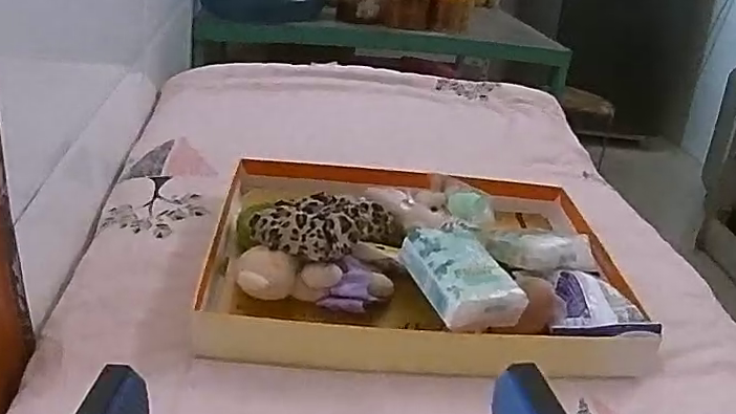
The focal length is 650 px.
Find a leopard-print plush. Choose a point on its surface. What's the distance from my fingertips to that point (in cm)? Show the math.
Where the fingertips would meet: pixel (322, 374), depth ≈ 13.1 cm
Leopard-print plush: pixel (319, 221), depth ≈ 41.9 cm
Forward = object depth − fingertip depth = 41.9 − 13.1 = 28.8 cm
Right of the fingertips ≈ -0.3 cm
Down from the fingertips ≈ -2.5 cm
Distance = √(forward² + right² + down²) = √(28.8² + (-0.3)² + (-2.5)²) = 28.9 cm
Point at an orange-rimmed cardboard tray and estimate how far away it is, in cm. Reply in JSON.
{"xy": [415, 357], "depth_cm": 37.7}
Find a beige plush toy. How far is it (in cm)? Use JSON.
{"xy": [273, 276], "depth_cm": 40.3}
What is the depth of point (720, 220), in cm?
162.6
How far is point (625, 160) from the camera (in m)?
2.295
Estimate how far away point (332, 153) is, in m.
0.680
